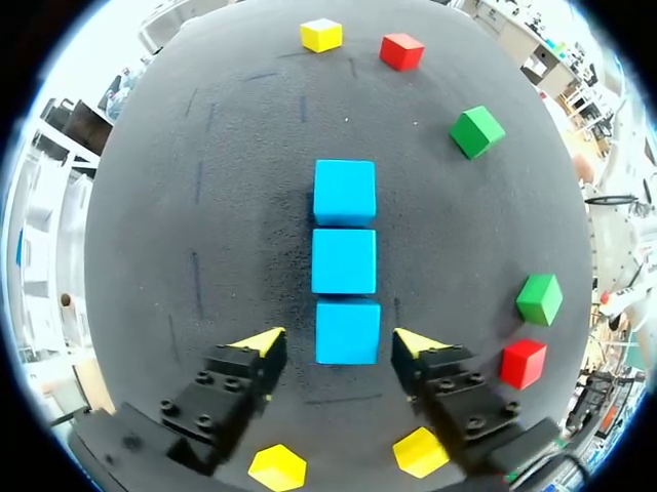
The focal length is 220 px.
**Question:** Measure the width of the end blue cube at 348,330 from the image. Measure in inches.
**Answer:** About 1.2 in across.

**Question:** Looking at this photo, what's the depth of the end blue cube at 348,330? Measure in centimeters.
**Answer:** Approximately 9.5 cm.

